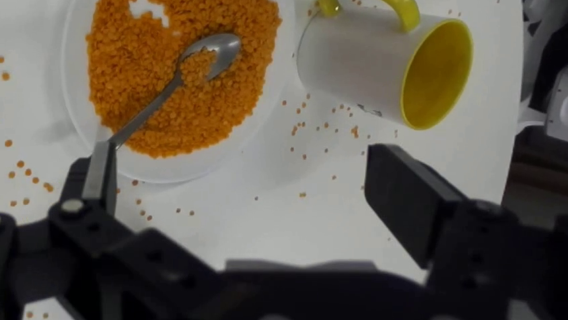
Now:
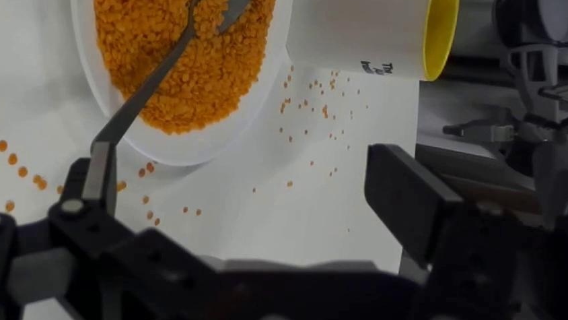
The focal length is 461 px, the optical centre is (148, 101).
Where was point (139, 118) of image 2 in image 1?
[126, 146]
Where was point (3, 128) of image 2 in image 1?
[20, 154]
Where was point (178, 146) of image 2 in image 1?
[162, 167]
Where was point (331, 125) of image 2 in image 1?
[364, 143]
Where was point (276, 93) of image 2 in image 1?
[282, 120]
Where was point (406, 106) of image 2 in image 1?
[493, 121]
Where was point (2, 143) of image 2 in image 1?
[20, 163]
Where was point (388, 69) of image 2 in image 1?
[379, 114]
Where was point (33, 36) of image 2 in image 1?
[43, 95]
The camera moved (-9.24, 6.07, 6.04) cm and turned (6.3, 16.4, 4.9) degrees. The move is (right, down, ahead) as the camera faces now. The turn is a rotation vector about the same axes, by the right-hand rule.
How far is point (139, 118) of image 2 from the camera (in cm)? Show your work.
Match in image 1: (126, 146)
Lens distortion: small
Corrected for the turn = (126, 146) rotated by (-6.3, -16.4, -4.9) degrees = (-7, 210)
Shift in x = -7 − 139 = -146 px
Pixels from centre = -7 − 148 = -155 px
Depth = (focal length × move right − pixels from centre × move ahead) ÷ shift = (461 × (-9.24) − (-155) × 6.04) ÷ (-146) = (-4259.64 − (-936.2)) ÷ (-146) = -3323.44 ÷ (-146) = 22.8 cm
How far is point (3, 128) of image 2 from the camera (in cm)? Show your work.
Match in image 1: (20, 154)
Lens distortion: small
Corrected for the turn = (20, 154) rotated by (-6.3, -16.4, -4.9) degrees = (-136, 236)
Shift in x = -136 − 3 = -139 px
Pixels from centre = -136 − 148 = -284 px
Depth = (focal length × move right − pixels from centre × move ahead) ÷ shift = (461 × (-9.24) − (-284) × 6.04) ÷ (-139) = (-4259.64 − (-1715.36)) ÷ (-139) = -2544.28 ÷ (-139) = 18.3 cm
